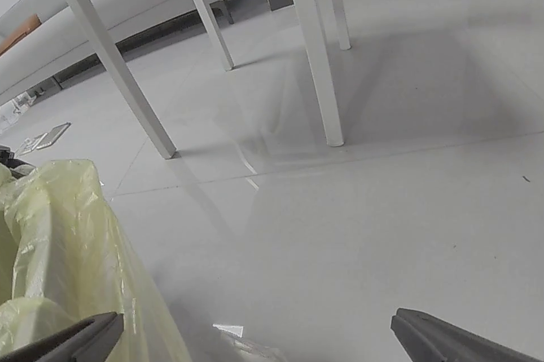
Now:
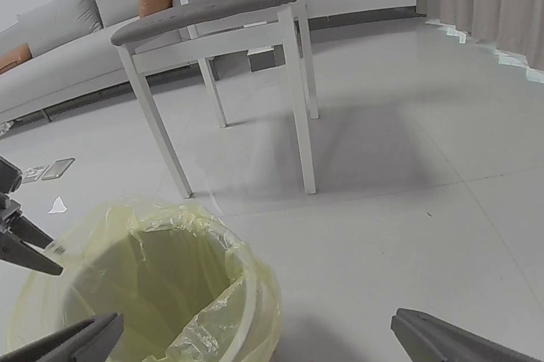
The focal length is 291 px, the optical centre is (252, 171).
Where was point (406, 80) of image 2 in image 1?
[462, 5]
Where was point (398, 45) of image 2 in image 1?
out of view
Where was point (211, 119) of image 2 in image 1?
[217, 63]
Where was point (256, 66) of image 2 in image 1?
[275, 4]
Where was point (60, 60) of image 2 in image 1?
[61, 22]
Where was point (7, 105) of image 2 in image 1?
[17, 76]
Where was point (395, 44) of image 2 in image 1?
out of view
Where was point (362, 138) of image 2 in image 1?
[410, 69]
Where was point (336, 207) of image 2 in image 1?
[374, 165]
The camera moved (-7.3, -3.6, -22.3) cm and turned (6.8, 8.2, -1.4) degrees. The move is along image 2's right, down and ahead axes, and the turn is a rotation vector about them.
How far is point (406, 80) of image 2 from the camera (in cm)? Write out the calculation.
Match in image 1: (462, 5)
Lens distortion: too large to triangulate
Estimated depth ~ 104.8 cm
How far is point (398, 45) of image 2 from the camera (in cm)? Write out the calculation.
Match in image 1: out of view, so can't triangulate
Estimated depth ~ 141.0 cm
